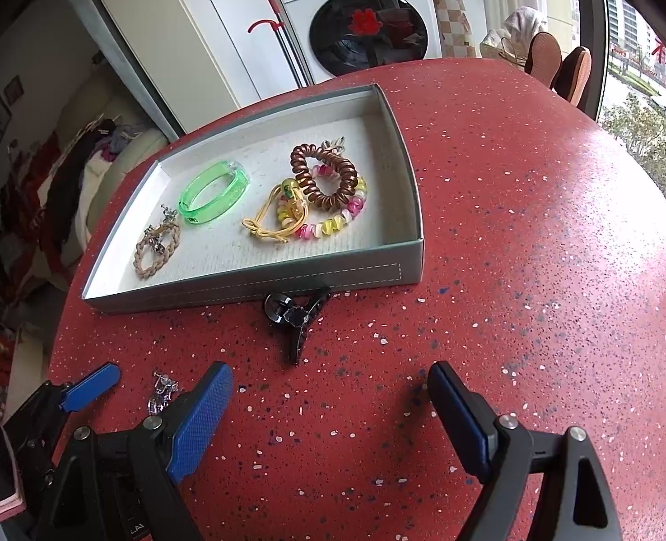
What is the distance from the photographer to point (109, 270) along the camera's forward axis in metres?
0.217

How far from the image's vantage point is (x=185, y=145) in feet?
0.934

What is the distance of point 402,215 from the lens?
0.548ft

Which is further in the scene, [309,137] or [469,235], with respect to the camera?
[309,137]

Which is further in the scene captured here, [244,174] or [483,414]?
[244,174]

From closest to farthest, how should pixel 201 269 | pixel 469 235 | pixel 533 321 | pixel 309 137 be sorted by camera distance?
pixel 533 321
pixel 469 235
pixel 201 269
pixel 309 137

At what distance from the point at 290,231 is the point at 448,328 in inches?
4.31

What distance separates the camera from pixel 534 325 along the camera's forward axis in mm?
113

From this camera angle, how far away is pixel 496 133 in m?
0.200

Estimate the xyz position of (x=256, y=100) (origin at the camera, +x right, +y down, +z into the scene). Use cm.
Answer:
(-34.1, -78.1, 105.9)

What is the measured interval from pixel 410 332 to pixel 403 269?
1.24 inches

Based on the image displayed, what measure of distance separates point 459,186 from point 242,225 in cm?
16.3

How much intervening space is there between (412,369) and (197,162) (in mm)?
330

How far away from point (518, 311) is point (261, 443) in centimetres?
14.9

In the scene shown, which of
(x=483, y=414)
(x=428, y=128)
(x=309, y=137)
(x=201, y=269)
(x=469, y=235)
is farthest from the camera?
(x=309, y=137)

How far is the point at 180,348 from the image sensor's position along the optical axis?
16.3 cm

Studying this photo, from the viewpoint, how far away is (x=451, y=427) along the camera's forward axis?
81 millimetres

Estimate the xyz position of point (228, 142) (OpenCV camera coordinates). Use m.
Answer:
(-0.120, -0.151, 0.282)

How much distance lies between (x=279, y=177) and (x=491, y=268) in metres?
0.178

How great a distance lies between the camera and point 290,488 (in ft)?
0.334

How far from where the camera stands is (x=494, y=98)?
0.779ft

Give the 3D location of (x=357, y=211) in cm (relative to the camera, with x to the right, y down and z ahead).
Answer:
(1.6, -3.8, 17.6)

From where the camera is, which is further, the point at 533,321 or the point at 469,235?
the point at 469,235
